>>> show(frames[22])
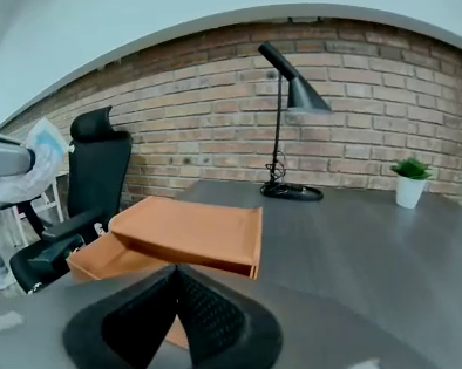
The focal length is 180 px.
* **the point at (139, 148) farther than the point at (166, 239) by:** 25.0 inches
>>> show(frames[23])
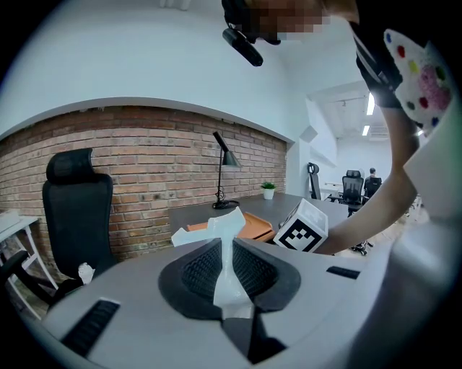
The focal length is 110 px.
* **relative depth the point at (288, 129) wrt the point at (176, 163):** 19.3 inches
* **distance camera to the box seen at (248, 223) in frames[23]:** 14.4 inches
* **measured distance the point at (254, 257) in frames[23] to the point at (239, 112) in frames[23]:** 37.0 inches
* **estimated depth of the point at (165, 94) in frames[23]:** 18.7 inches
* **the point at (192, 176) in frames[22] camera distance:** 33.9 inches
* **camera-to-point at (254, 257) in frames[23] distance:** 3.1 inches
